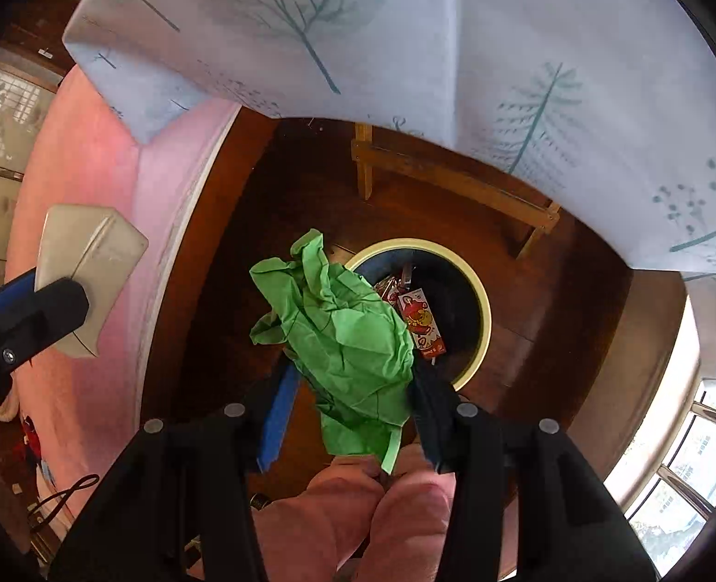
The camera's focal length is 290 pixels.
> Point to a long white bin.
I can't spot any long white bin.
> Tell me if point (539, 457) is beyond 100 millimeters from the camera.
No.
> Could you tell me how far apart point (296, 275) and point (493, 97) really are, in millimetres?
Approximately 97 millimeters.
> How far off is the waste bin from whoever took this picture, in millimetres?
Approximately 364 millimeters.
